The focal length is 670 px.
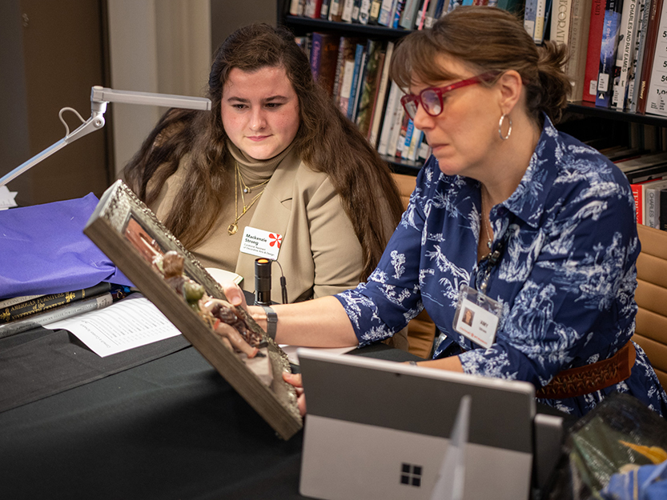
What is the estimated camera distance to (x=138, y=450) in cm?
107

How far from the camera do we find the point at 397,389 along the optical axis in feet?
2.90

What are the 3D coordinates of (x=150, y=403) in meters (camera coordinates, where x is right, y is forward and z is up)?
(-0.33, 1.21, -0.28)

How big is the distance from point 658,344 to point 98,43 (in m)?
3.05

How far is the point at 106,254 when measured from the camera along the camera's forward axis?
918 millimetres

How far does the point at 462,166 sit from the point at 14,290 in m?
1.00

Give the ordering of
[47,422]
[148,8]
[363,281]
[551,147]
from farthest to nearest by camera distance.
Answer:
[148,8] → [363,281] → [551,147] → [47,422]

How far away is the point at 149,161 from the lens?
2313 mm

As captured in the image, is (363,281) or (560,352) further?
(363,281)

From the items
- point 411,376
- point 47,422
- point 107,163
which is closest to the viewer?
point 411,376

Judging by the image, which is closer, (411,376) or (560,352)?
(411,376)

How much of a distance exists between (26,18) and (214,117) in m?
1.63

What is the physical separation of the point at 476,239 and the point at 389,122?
4.83ft

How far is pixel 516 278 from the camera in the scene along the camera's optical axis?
1.34 meters

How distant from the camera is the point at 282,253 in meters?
2.01

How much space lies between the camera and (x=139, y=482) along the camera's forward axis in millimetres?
999

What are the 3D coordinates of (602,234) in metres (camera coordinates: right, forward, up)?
(0.49, 1.24, 0.03)

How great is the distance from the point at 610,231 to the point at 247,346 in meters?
0.70

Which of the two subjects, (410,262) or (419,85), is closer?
(419,85)

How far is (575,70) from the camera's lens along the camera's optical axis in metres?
2.26

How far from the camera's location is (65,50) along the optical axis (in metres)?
3.37

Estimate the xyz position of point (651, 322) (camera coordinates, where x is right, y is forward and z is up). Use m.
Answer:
(0.84, 1.78, -0.19)

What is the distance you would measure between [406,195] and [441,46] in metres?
1.06
